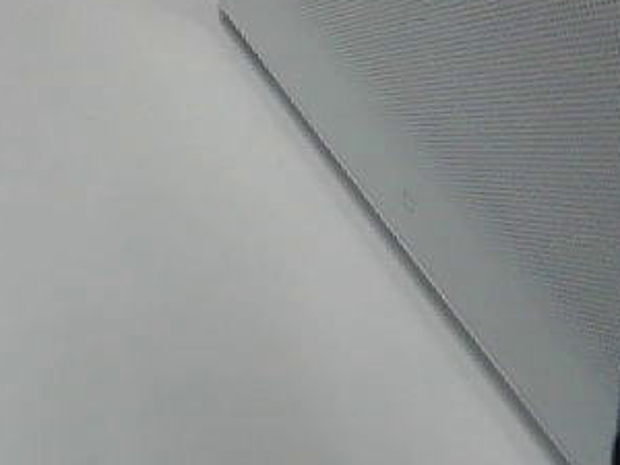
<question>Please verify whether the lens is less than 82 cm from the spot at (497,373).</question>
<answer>Yep.</answer>
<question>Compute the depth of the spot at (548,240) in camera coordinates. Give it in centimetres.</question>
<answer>35.2 cm.</answer>
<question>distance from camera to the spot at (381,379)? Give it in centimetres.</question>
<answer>40.5 cm.</answer>
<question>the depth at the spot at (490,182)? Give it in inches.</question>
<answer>14.5 in.</answer>
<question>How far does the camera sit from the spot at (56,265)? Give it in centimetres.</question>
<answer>42.2 cm.</answer>
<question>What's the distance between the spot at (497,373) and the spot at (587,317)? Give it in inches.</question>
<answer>2.8 in.</answer>
